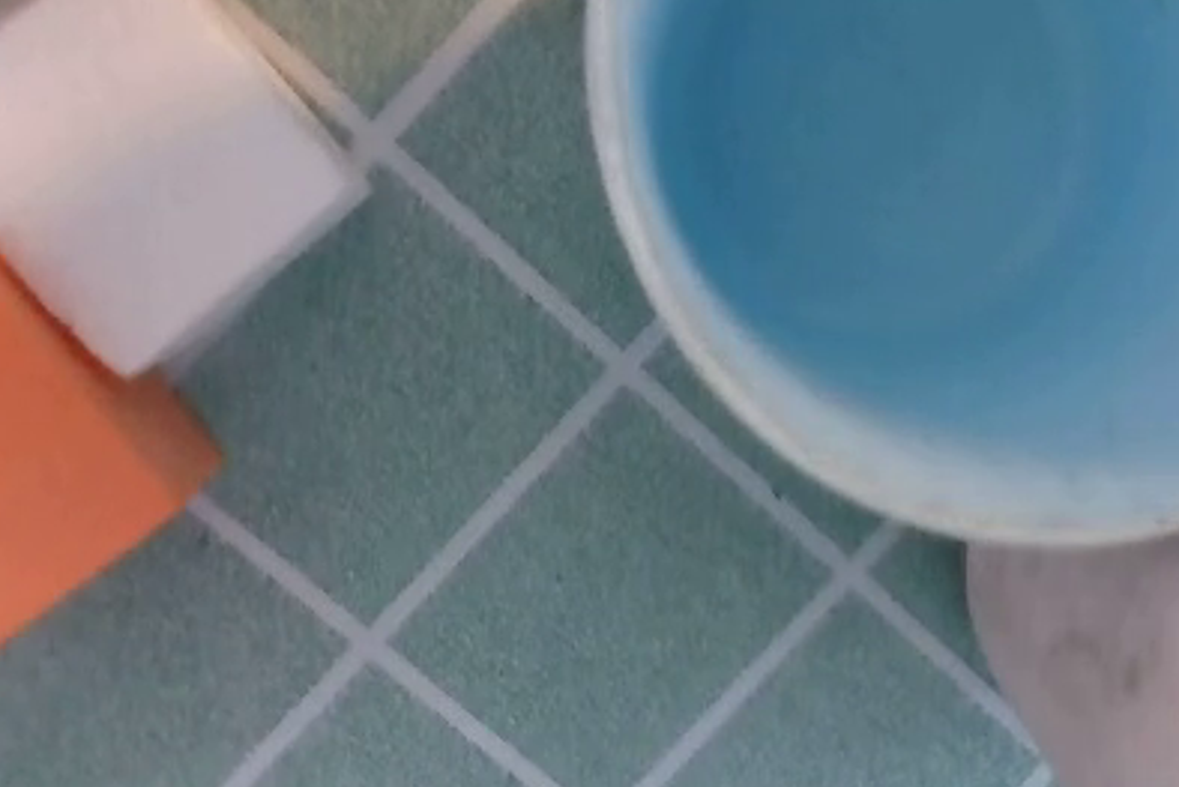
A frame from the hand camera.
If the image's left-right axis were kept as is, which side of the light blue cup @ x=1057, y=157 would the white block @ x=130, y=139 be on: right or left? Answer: Left.
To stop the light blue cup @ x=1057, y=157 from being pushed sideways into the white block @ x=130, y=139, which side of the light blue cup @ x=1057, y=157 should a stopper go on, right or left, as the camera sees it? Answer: Left.
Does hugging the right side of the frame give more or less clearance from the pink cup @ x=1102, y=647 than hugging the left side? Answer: Less.
